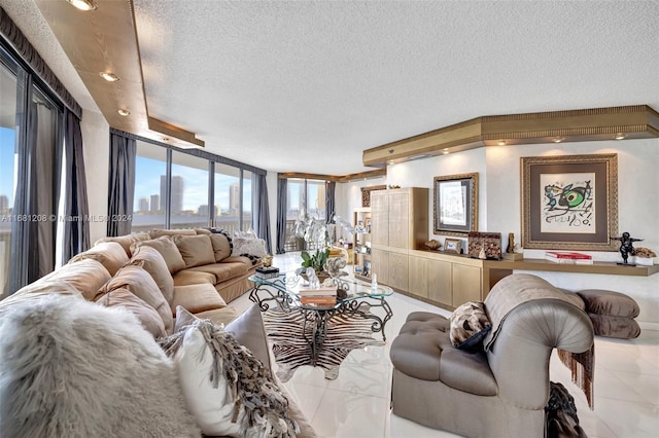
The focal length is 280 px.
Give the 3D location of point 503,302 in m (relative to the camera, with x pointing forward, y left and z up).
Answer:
(1.65, -1.02, -0.49)

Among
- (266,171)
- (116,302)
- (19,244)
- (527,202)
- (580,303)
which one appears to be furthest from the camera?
(266,171)

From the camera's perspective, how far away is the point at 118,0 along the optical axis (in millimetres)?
1371

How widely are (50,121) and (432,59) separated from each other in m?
3.61

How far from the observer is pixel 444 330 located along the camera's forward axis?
207 cm

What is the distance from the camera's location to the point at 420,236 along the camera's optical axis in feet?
14.4

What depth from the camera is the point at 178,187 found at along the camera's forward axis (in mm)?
5387

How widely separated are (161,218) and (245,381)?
499 cm

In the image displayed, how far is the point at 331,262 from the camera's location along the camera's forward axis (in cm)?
287

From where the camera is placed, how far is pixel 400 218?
4.46m

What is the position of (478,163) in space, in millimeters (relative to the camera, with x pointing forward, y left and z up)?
(3752, -1982, 734)

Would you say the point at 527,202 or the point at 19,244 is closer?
the point at 19,244

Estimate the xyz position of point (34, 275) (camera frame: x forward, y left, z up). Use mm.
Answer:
(2408, 2522, -480)

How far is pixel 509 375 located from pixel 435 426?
0.56 metres

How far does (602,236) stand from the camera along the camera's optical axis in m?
3.29

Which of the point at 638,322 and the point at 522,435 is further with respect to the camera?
the point at 638,322

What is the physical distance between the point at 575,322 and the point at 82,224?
14.6 ft

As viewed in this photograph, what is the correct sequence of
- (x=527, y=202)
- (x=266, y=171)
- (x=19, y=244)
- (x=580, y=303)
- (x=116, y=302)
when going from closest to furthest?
(x=116, y=302)
(x=19, y=244)
(x=580, y=303)
(x=527, y=202)
(x=266, y=171)

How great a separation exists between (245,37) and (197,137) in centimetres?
298

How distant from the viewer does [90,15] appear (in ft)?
4.84

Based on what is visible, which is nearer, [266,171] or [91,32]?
[91,32]

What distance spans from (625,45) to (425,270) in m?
2.98

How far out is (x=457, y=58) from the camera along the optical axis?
6.75ft
